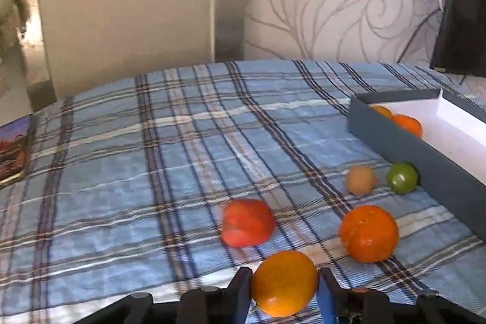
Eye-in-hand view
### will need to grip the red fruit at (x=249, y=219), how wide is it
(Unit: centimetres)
approx. 3.3 centimetres

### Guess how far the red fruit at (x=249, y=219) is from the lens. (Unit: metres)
approx. 0.195 metres

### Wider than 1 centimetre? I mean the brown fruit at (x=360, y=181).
yes

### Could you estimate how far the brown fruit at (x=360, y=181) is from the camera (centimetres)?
approx. 24.8 centimetres

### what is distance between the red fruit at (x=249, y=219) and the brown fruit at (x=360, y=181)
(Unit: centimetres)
approx. 10.1 centimetres

